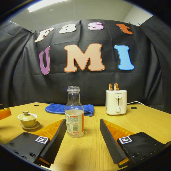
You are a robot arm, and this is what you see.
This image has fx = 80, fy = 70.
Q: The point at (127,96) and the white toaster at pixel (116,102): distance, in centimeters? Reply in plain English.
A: Straight-line distance, the point at (127,96) to the white toaster at pixel (116,102): 27.9 centimeters.
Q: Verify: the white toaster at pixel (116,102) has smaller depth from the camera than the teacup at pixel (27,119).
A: No
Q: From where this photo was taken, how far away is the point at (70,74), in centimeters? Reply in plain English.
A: The depth of the point at (70,74) is 66.8 centimeters.
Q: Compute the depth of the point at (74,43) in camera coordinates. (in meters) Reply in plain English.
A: Looking through the camera, the point at (74,43) is about 0.680 meters away.
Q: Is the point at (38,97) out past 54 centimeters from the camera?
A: Yes
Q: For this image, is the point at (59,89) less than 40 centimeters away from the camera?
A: No
